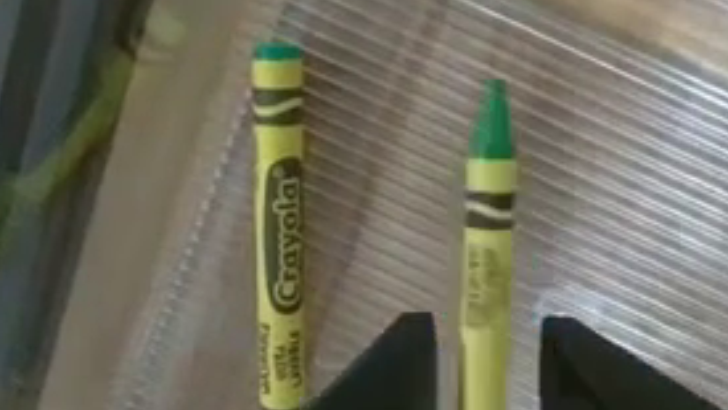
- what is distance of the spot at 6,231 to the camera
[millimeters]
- Close to 171 millimeters.
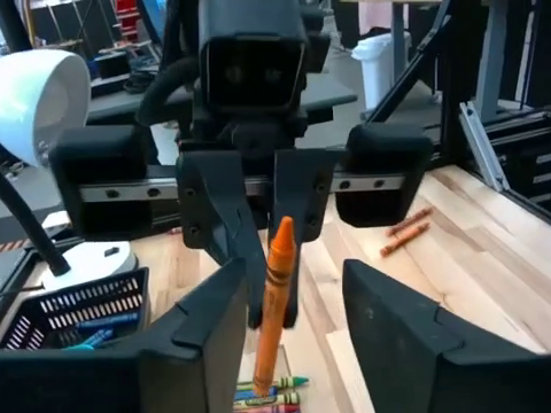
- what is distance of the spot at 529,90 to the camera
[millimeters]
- Close to 2506 millimeters.
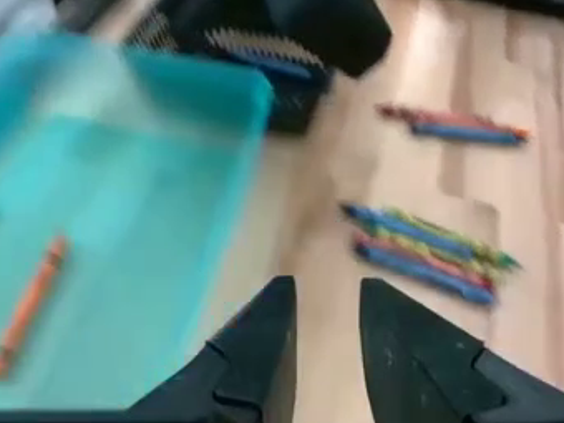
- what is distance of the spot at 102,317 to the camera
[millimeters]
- Close to 302 millimeters.
